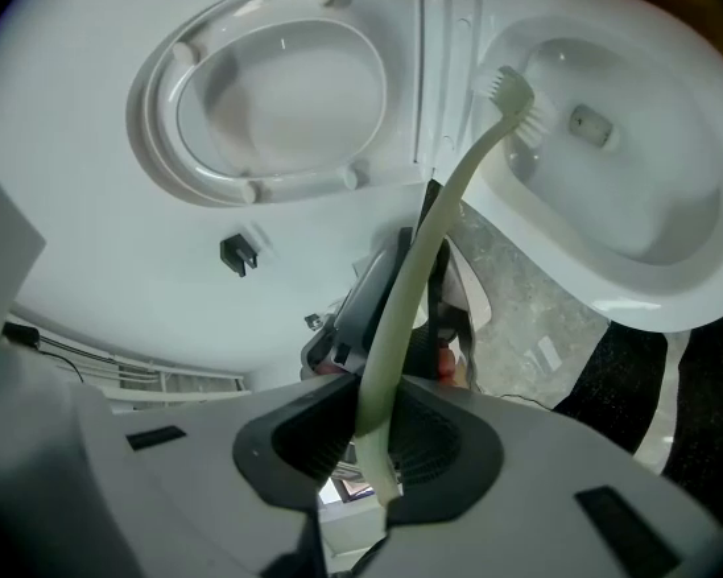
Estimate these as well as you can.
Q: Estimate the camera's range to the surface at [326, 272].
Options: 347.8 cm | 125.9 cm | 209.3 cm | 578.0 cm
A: 125.9 cm
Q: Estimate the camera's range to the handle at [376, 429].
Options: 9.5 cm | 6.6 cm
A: 9.5 cm
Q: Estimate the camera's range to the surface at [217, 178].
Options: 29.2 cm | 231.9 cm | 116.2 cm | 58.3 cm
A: 29.2 cm
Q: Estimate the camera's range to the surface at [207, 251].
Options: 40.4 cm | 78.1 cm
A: 78.1 cm
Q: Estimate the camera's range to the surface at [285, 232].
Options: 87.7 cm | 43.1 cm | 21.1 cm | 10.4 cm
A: 87.7 cm
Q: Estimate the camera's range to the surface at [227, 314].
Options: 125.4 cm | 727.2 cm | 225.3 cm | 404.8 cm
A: 125.4 cm
